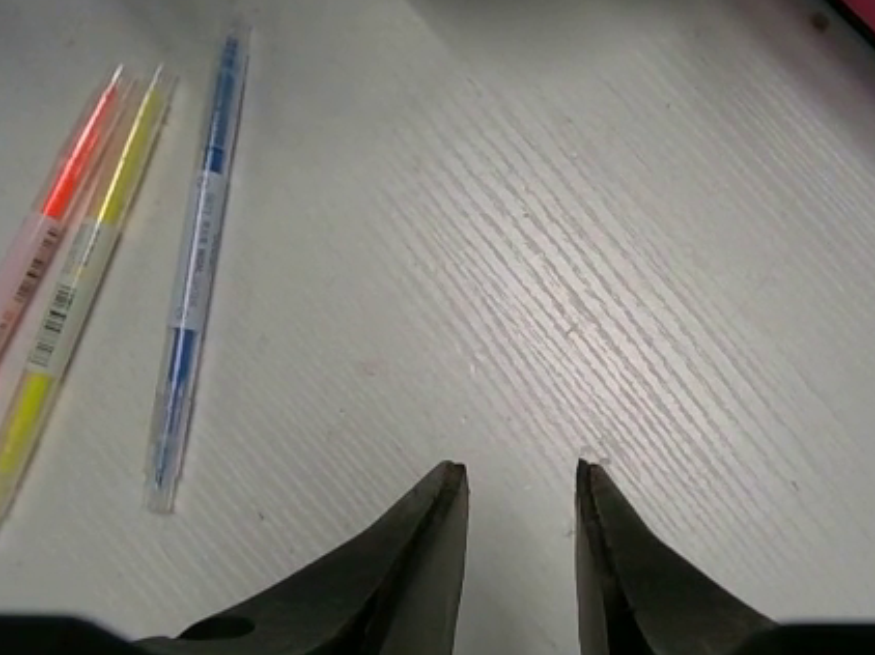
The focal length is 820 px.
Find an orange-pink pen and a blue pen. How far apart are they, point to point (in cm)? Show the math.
Orange-pink pen: at (17, 278), depth ≈ 24.4 cm
Blue pen: at (202, 241), depth ≈ 24.6 cm
Gap across the image ≈ 5.7 cm
Depth gap = 24.6 − 24.4 = 0.2 cm
Distance = √(gap across the image² + depth gap²) = √(5.7² + 0.2²) = 5.7 cm
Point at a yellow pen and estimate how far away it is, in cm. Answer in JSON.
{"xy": [135, 133], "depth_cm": 25.0}
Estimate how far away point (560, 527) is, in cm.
24.0
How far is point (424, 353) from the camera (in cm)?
24.5
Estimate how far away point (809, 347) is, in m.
0.247
